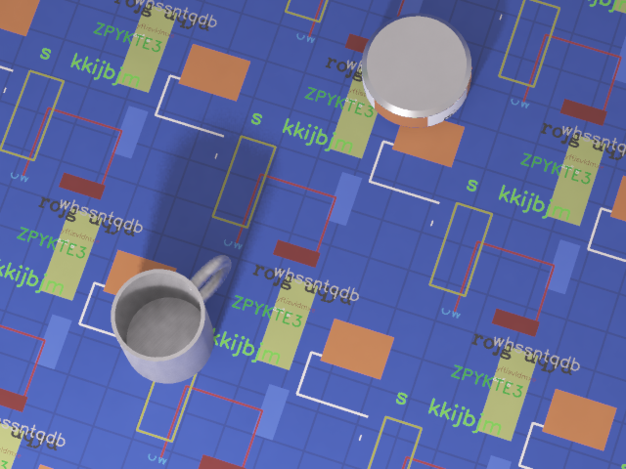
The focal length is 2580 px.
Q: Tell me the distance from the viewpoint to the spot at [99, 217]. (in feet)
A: 6.6 feet
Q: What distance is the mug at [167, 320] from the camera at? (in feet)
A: 6.5 feet
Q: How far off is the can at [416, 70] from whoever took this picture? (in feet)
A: 6.5 feet
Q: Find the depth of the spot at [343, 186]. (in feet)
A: 6.6 feet
